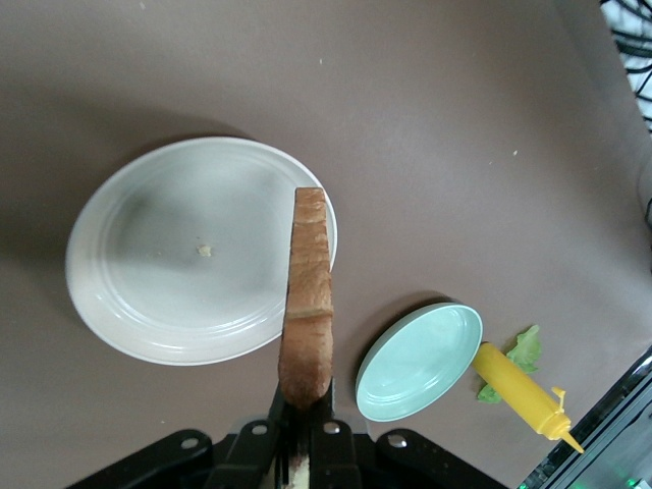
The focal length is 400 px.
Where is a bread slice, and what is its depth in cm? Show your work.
Position in the image: (307, 341)
Opposite edges: (286, 297), (330, 299)
Size in pixels = sqrt((330 - 286)^2 + (299 - 297)^2) = 44 px
Real size: about 1.5 cm
Distance = focal length * real size / size in pixels = 400 * 1.5 / 44 = 13.6 cm
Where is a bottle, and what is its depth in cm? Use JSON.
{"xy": [526, 397], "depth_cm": 55.1}
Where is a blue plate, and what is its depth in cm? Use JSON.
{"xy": [420, 357], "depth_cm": 56.0}
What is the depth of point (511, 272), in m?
0.568
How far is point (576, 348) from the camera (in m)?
0.868
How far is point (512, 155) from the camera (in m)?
0.440
